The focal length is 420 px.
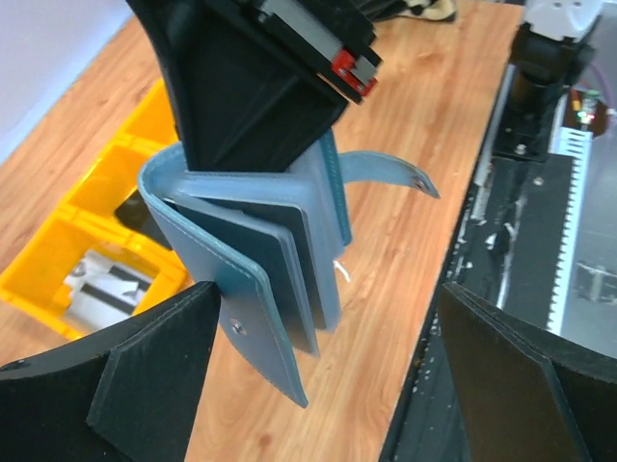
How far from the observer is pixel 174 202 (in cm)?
15.7

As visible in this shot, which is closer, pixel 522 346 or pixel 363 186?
pixel 522 346

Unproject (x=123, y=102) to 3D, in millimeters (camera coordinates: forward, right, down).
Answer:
(719, -314, -219)

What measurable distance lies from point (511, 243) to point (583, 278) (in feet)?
0.281

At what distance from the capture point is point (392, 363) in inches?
17.72

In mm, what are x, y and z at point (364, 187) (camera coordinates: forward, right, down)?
(561, 76, -59)

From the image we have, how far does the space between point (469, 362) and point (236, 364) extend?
1.343 feet

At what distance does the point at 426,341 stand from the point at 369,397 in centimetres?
8.8

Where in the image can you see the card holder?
[242, 244]

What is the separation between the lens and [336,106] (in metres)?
0.155

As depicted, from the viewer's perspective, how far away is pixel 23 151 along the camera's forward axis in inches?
27.60

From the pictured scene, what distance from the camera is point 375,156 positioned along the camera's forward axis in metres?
0.204

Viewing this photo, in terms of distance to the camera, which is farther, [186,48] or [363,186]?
[363,186]

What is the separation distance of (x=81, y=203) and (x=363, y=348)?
0.402 m

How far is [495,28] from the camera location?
2.185 feet

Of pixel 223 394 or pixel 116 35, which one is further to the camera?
pixel 116 35

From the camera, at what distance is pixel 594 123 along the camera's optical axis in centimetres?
55.0

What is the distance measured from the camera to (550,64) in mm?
467
